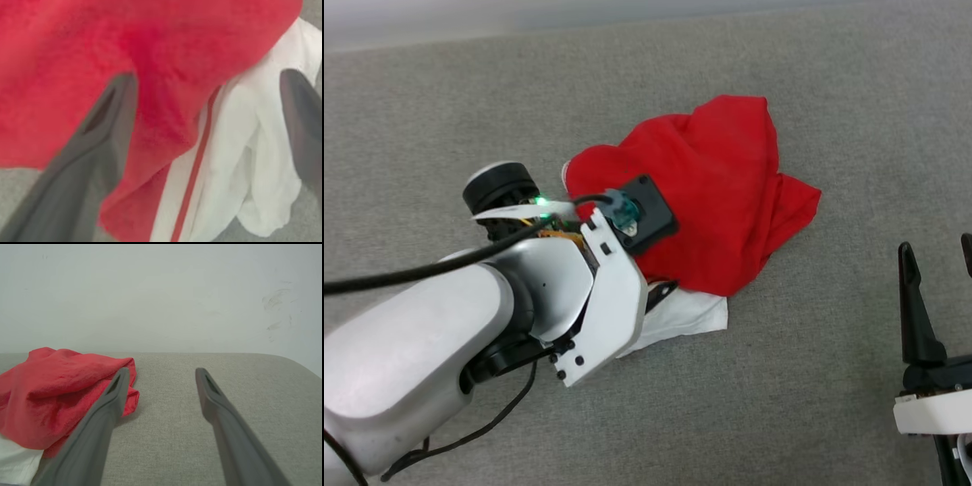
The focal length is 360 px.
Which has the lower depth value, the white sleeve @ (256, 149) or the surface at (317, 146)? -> the surface at (317, 146)
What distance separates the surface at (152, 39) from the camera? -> about 14.7 cm
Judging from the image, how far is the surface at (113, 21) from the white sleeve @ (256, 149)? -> about 8.3 cm
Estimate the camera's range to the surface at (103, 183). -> about 8.8 cm
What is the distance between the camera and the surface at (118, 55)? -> about 14.8 cm
